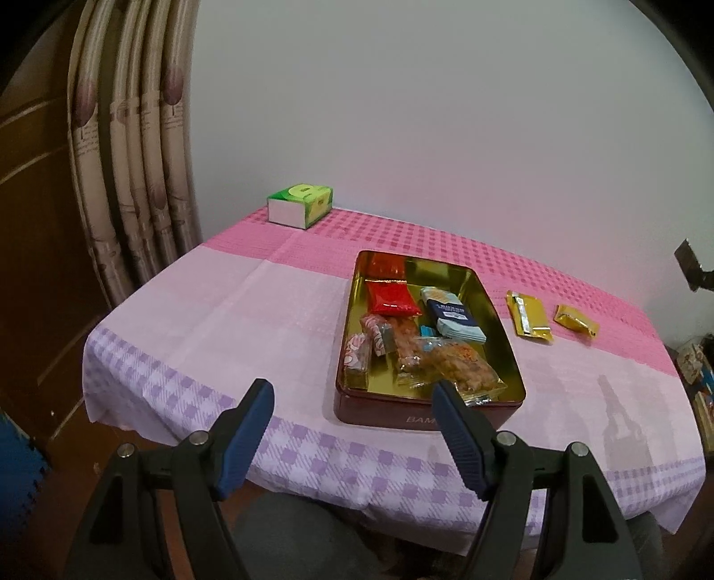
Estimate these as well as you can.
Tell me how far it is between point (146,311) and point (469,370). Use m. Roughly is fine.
0.41 metres
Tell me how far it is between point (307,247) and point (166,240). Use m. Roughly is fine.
0.61 metres
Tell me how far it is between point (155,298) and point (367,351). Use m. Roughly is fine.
0.32 metres
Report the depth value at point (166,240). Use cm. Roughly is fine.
75 centimetres
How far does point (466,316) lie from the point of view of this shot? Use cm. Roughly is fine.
31 centimetres
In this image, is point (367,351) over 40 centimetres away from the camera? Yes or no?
No
